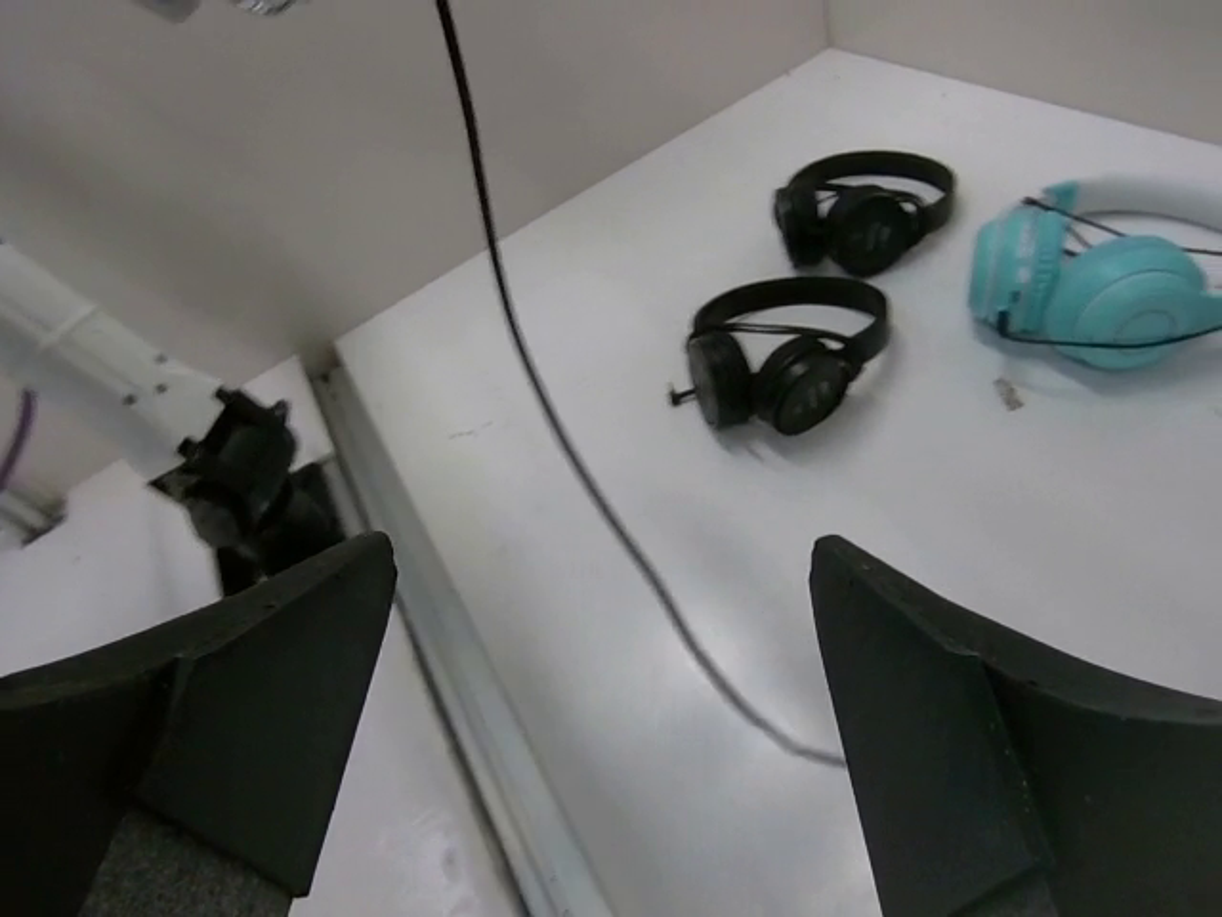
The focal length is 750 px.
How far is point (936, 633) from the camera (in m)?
0.092
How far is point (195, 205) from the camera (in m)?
0.685
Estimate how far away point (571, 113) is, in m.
0.811
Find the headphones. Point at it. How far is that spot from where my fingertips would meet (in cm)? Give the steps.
Where the fingertips would meet: pixel (598, 549), depth ≈ 14.9 cm
Headphones: pixel (871, 224), depth ≈ 59.0 cm
Ahead = object depth - fingertip depth = 59.0 - 14.9 = 44.1 cm
Right of the fingertips ≈ 19.9 cm
Down from the fingertips ≈ -20.0 cm
Total distance = sqrt(ahead^2 + right^2 + down^2) = sqrt(44.1^2 + 19.9^2 + (-20.0)^2) = 52.4 cm
